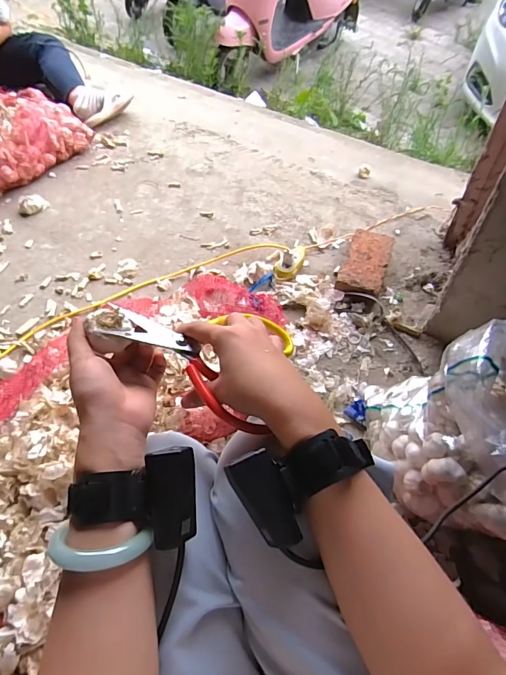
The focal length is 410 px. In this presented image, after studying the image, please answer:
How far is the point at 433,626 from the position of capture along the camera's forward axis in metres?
0.258

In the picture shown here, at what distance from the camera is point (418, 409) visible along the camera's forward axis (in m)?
0.696

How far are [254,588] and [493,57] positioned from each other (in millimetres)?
2675

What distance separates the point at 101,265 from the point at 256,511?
99.6 centimetres

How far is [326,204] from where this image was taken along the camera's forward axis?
126.5cm

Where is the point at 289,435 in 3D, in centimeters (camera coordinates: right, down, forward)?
(2.8, 7.4, 31.0)

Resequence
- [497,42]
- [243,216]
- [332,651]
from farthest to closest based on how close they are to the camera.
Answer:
[497,42]
[243,216]
[332,651]

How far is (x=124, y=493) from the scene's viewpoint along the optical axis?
0.308 metres

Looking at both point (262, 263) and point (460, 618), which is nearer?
point (460, 618)

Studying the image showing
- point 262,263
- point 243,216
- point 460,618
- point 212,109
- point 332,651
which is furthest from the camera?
point 212,109

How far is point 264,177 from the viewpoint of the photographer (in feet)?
4.461

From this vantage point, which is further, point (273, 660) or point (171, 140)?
point (171, 140)

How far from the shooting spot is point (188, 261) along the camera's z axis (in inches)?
45.23

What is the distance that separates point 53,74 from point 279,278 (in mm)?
1336

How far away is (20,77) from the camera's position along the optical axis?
1.730 meters

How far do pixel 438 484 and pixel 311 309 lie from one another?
475mm

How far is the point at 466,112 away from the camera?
6.747ft

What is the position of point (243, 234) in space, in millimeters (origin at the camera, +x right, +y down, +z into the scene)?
(-28, -300, 1198)

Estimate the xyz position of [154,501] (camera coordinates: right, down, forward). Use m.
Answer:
(-0.073, 0.122, 0.304)

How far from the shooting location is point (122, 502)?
0.305 meters

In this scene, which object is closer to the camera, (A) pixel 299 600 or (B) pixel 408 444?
(A) pixel 299 600

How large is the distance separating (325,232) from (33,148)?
990mm

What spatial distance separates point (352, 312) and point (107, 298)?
2.067 feet
